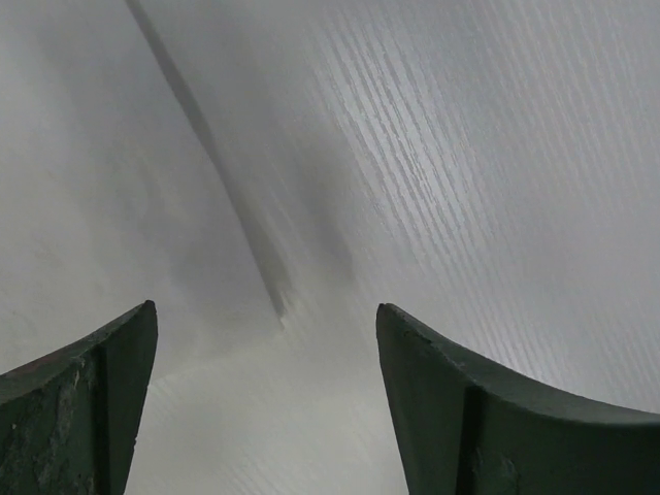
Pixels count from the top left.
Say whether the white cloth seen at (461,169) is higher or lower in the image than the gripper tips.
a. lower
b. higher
b
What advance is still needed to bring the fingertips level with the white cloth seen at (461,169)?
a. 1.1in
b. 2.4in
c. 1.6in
c
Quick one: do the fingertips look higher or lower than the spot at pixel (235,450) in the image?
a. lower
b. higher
b
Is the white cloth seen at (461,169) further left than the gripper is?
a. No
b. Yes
a
